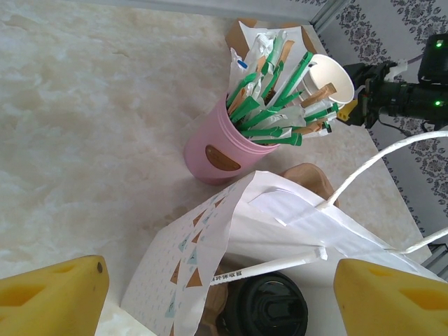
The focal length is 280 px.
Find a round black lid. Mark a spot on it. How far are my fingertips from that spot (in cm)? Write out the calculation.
Where the fingertips would meet: at (221, 270), depth ≈ 9.4 cm
Round black lid: at (269, 311), depth ≈ 29.4 cm
Ahead = object depth - fingertip depth = 29.4 - 9.4 = 20.0 cm
Right of the fingertips ≈ 5.3 cm
Down from the fingertips ≈ 11.8 cm
Total distance = sqrt(ahead^2 + right^2 + down^2) = sqrt(20.0^2 + 5.3^2 + 11.8^2) = 23.8 cm
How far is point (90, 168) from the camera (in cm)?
39.9
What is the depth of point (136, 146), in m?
0.442
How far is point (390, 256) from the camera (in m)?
0.216
